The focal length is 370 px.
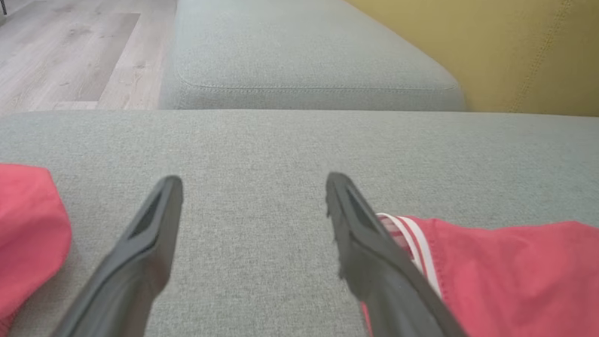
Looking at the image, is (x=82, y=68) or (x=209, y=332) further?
(x=82, y=68)

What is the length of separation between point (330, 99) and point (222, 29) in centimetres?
29.5

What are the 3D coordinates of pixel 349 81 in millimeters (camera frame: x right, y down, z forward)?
(86, -153, 652)

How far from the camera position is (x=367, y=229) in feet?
0.280

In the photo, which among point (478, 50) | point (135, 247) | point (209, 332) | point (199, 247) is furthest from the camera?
point (478, 50)

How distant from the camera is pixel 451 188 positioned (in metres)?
0.345

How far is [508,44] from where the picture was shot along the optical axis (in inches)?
27.22

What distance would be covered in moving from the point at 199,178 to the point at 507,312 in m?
0.234

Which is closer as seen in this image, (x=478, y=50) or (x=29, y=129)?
(x=29, y=129)

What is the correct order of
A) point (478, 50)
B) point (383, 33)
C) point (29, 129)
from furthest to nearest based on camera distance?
point (383, 33)
point (478, 50)
point (29, 129)

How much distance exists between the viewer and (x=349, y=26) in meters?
0.849

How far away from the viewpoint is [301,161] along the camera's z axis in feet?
1.161

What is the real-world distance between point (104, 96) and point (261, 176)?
44.33 inches

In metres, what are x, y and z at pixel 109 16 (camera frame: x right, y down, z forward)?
(-1.118, -0.900, 2.010)

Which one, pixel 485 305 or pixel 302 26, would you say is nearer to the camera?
pixel 485 305

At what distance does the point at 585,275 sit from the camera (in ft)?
0.751

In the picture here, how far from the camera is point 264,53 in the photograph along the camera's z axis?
667mm

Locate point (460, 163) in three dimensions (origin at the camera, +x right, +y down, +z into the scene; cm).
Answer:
(15.7, -0.5, 38.1)

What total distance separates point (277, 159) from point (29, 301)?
0.224m

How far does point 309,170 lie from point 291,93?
0.309 metres

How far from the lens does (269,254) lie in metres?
0.256

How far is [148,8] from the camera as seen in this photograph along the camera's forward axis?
2.242 m
